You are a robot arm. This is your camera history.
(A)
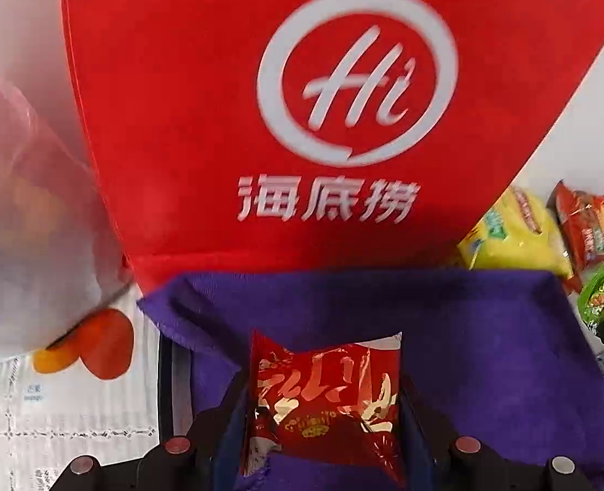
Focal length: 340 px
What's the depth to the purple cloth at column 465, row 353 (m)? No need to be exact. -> Approx. 0.22m.
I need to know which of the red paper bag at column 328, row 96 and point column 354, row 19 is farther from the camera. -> The red paper bag at column 328, row 96.
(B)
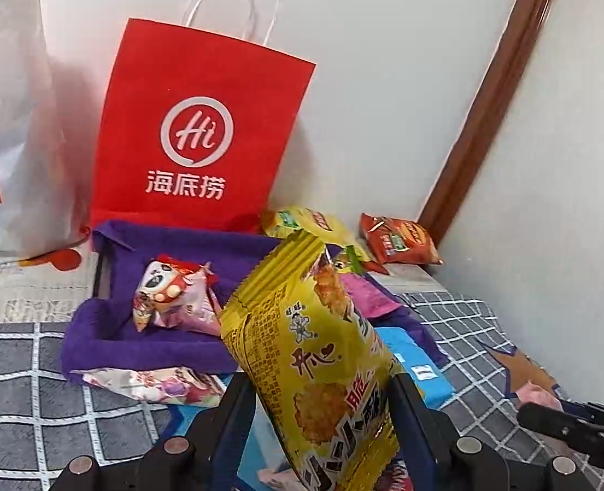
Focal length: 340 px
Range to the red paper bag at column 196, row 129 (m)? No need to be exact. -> Approx. 0.36m.
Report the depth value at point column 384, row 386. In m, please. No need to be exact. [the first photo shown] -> Approx. 0.09m.
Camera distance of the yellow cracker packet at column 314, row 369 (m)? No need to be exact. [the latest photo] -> Approx. 0.09m.
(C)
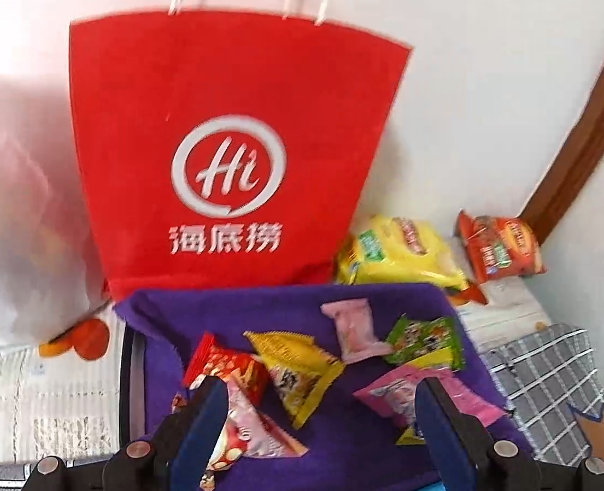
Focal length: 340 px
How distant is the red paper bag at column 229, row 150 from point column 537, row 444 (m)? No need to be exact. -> Approx. 0.41m.
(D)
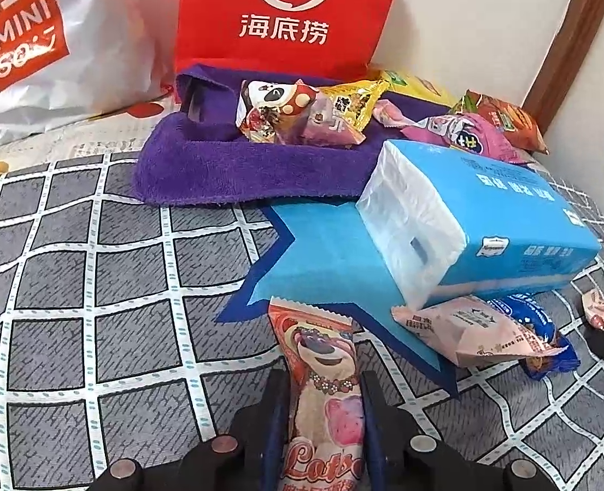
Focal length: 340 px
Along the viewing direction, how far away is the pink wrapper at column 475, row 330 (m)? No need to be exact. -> Approx. 0.12m.
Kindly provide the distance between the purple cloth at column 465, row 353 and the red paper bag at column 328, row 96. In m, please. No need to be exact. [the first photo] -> Approx. 0.20m.
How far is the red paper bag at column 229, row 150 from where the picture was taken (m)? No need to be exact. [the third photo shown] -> Approx. 0.23m.
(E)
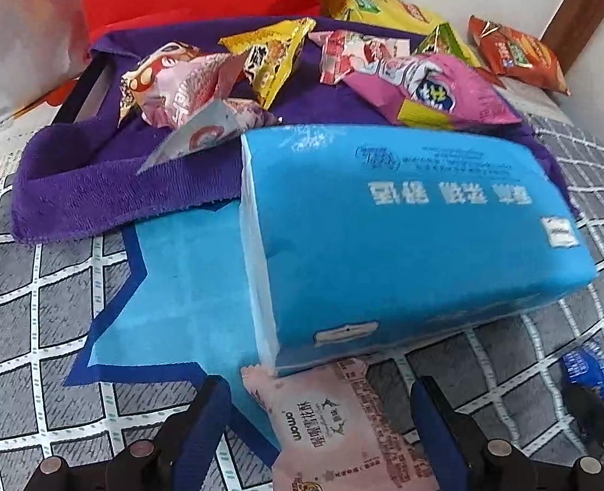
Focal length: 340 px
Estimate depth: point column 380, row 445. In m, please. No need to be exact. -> Approx. 0.09m.
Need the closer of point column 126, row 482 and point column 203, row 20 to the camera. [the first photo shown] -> Point column 126, row 482.
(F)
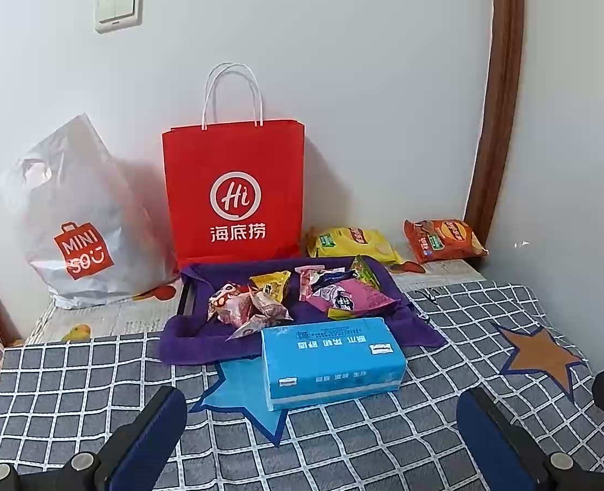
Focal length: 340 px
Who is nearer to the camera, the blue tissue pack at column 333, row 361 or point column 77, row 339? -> The blue tissue pack at column 333, row 361.
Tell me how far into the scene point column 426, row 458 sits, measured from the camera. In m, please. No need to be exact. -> Approx. 0.27m.
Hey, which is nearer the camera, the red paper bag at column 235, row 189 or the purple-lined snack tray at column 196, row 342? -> The purple-lined snack tray.
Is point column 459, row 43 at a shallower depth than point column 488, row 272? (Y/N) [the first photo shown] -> Y.
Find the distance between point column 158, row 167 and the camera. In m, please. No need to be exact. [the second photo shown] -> Approx. 0.36m.
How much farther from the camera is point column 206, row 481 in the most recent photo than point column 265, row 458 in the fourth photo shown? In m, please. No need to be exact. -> 0.18m.
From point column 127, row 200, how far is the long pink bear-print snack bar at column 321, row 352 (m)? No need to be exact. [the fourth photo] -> Approx. 0.15m.
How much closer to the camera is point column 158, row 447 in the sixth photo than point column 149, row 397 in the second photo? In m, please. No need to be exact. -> 0.10m.
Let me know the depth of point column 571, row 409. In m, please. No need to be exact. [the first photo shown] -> Approx. 0.19m.
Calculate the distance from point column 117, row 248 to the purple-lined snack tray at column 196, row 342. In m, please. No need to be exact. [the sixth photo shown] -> Approx. 0.23m.
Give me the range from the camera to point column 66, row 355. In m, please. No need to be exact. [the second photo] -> Approx. 0.19m.
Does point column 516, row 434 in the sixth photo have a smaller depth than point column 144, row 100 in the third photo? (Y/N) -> Y.
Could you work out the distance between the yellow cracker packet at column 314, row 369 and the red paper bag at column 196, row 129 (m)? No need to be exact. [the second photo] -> Approx. 0.34m.
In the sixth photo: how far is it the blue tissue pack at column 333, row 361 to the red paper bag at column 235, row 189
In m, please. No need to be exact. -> Approx. 0.33m.
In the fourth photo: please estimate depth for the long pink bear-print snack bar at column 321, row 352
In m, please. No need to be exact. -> Approx. 0.11m.
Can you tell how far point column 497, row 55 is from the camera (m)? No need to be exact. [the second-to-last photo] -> Approx. 0.36m.
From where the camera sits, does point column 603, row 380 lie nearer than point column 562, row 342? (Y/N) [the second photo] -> Y.
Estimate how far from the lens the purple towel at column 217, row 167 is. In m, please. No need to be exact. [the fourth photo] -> Approx. 0.17m.
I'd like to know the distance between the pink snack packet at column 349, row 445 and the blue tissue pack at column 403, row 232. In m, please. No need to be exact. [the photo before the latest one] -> Approx. 0.07m.
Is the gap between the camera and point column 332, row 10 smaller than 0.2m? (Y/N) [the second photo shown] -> N.
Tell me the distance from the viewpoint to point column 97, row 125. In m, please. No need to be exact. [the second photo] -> Approx. 0.37m.
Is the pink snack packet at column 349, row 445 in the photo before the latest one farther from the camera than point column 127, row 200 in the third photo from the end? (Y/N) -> N.
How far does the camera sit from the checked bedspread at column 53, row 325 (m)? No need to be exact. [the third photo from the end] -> Approx. 0.11m.
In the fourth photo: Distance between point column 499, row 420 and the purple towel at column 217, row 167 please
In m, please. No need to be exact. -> Approx. 0.19m.
